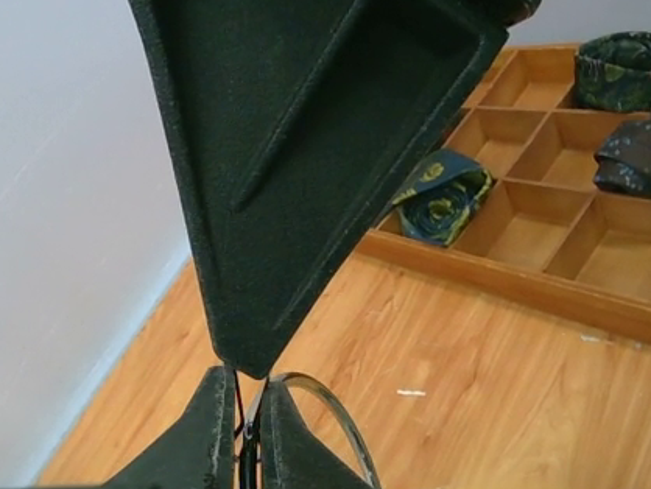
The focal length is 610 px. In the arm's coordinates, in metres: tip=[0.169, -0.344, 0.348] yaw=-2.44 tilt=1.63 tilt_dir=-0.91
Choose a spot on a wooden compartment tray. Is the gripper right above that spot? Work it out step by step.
Wooden compartment tray: pixel (619, 263)
Spot straight below the gripper: below the picture
Gap right in the picture ≈ 0.130 m
Gap up in the picture ≈ 0.274 m
Picture right, in the arm's axes = (cos(yaw), sin(yaw)) = (cos(-2.44), sin(-2.44)) = (-0.764, -0.645)
Picture up, in the arm's axes = (-sin(yaw), cos(yaw)) = (0.645, -0.764)
Move = gap right * picture right + gap up * picture up = 0.130 * (-0.764, -0.645) + 0.274 * (0.645, -0.764) = (0.077, -0.293) m
New position = tip + move = (0.169, -0.344) + (0.077, -0.293) = (0.246, -0.637) m
Distance to move = sqrt(0.077^2 + (-0.293)^2) = 0.303 m
Lined up (within 0.02 m)? 0.303 >= 0.02, so no
